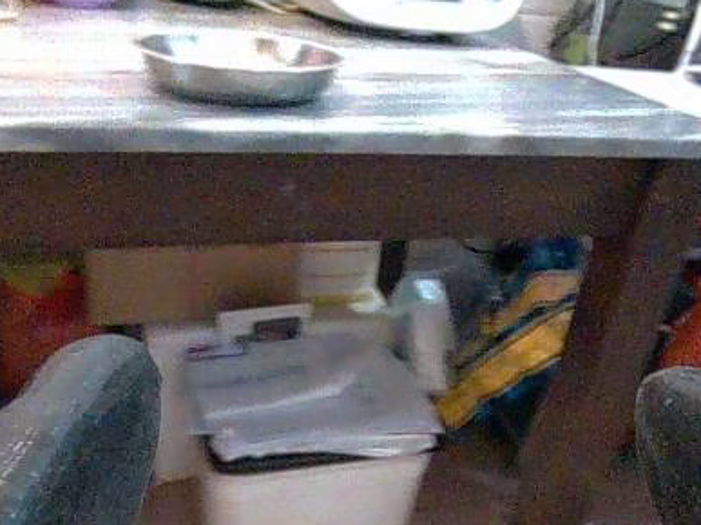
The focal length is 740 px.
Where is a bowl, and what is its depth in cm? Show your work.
Pixel: (229, 76)
Endpoints: (147, 67), (337, 67)
Size in pixels = 337 - 147 = 190 px
Physical size ≈ 13.1 cm
Distance = focal length · physical size / size in pixels = 740 · 13.1 / 190 = 51.0 cm
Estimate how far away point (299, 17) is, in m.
0.936
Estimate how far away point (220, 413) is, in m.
0.926
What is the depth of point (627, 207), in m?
0.636
